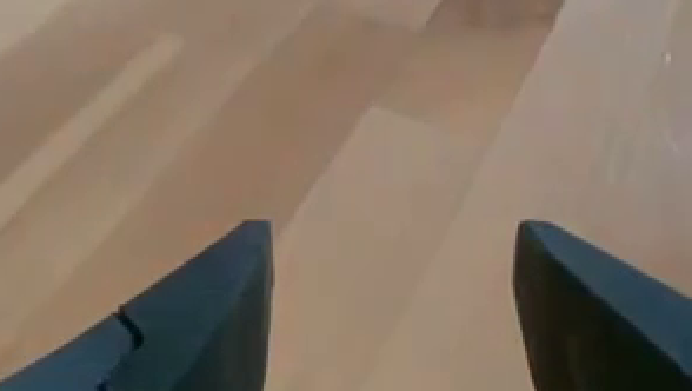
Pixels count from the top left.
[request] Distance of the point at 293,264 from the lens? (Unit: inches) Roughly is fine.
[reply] About 10 inches.
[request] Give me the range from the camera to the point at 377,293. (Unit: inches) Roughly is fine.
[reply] About 10 inches.
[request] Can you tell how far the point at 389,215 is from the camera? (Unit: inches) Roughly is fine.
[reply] About 10 inches.
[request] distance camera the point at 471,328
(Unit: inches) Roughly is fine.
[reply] About 9 inches.
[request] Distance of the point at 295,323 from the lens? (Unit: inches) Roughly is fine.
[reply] About 9 inches.
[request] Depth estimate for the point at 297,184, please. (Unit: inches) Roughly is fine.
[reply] About 10 inches.
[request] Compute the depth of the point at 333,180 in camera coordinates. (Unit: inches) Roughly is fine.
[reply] About 11 inches.
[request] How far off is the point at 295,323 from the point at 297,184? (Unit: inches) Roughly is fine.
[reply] About 2 inches.
